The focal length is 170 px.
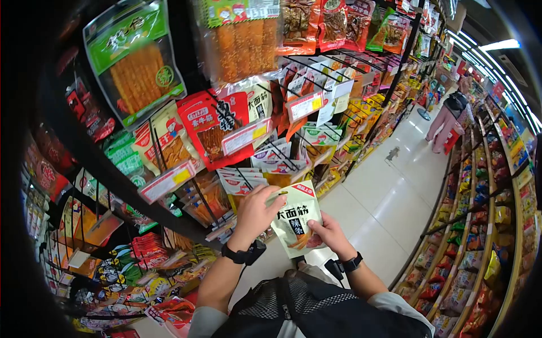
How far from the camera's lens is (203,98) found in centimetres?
38.9

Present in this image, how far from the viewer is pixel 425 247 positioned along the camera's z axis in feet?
4.026

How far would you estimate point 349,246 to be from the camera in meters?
0.400

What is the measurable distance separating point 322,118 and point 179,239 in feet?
2.466

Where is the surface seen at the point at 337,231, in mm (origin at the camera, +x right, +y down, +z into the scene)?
(134, 158, 412)

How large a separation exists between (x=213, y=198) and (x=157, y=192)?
44.4cm

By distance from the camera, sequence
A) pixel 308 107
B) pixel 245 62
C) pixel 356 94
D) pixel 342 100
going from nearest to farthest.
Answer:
1. pixel 245 62
2. pixel 308 107
3. pixel 342 100
4. pixel 356 94

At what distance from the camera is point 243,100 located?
419mm

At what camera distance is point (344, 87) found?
38.9 centimetres

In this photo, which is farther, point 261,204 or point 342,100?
point 342,100

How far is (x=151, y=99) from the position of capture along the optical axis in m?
0.244

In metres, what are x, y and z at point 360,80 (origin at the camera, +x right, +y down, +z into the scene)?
(0.387, -0.462, 0.745)

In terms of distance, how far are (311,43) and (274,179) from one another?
56.7cm

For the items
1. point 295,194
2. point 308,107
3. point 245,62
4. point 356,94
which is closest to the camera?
point 245,62

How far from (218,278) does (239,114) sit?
1.366ft

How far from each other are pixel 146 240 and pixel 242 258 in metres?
0.434

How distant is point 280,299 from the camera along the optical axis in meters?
0.278

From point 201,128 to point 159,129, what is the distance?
0.395 feet

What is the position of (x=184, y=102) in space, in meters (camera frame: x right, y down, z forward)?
(-0.278, -0.188, 0.395)

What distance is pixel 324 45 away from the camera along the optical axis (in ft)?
1.442

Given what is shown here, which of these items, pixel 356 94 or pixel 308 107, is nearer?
pixel 308 107

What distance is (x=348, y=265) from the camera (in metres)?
0.395
